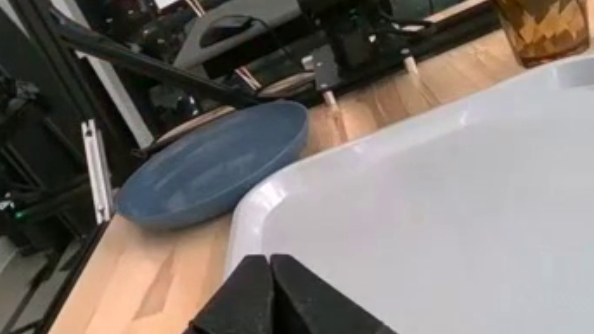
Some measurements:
3D dist the surface at column 342, row 211 to the surface at column 433, row 189 (cm): 7.6
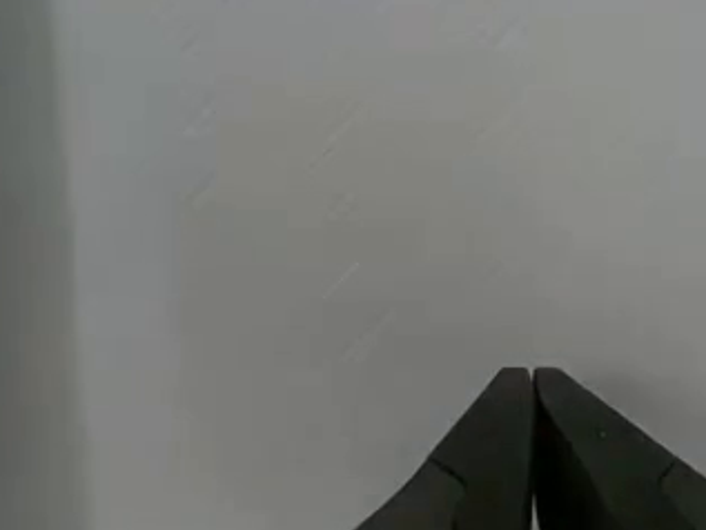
3D dist the surface at column 446, row 92 to the surface at column 152, row 468 (cm): 7.9
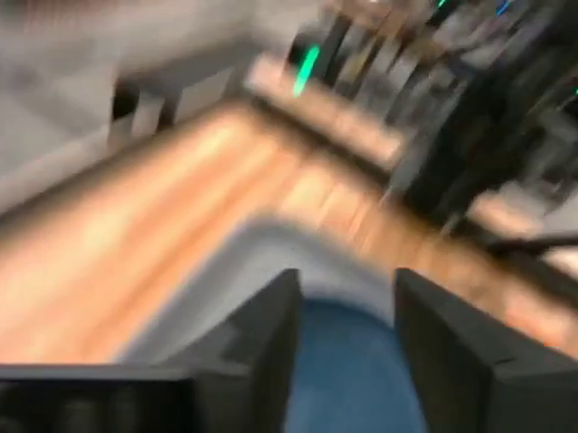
3D dist the surface at column 556, row 310 to the surface at column 60, row 338 (cm): 65.9
